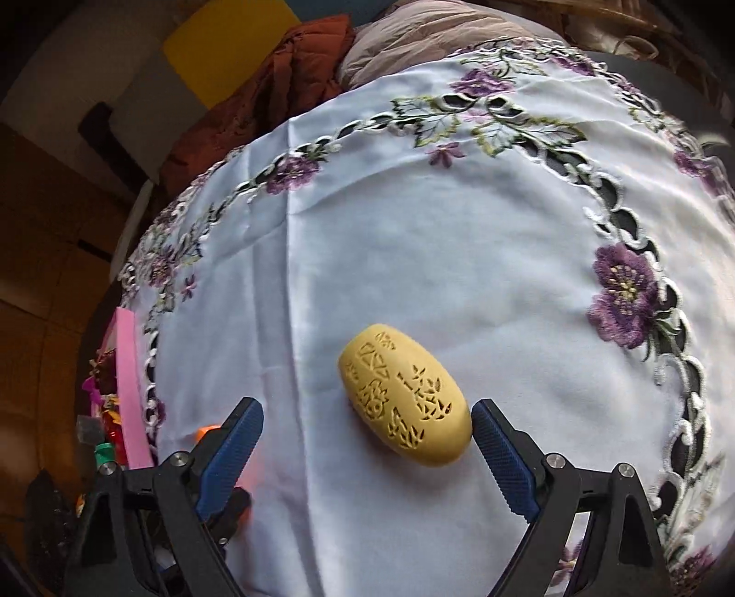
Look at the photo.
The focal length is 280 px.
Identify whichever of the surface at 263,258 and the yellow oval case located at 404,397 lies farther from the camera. surface at 263,258
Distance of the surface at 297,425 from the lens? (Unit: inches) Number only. 6.1
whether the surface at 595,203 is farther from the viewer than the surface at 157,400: No
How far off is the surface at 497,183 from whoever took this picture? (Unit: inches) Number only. 6.0
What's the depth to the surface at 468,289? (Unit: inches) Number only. 5.6
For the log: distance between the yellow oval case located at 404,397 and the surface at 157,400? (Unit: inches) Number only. 10.1
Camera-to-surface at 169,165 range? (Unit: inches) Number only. 22.0
